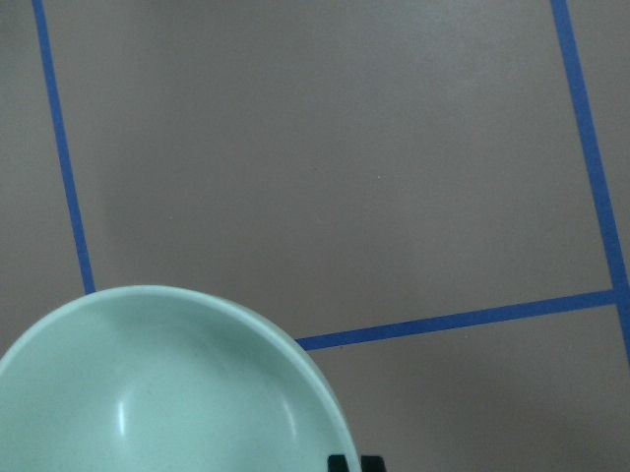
deeper object, the surface at (x=619, y=381) vs the surface at (x=230, y=79) = the surface at (x=230, y=79)
direct distance the surface at (x=387, y=277)–the surface at (x=399, y=176) = 74mm
dist the surface at (x=380, y=433) to the surface at (x=464, y=133) = 225mm
true distance the surface at (x=619, y=381) to the surface at (x=230, y=79) = 350mm
more distant: the surface at (x=232, y=340) or the surface at (x=380, y=433) = the surface at (x=380, y=433)
the surface at (x=464, y=133) depth from viewpoint = 321mm
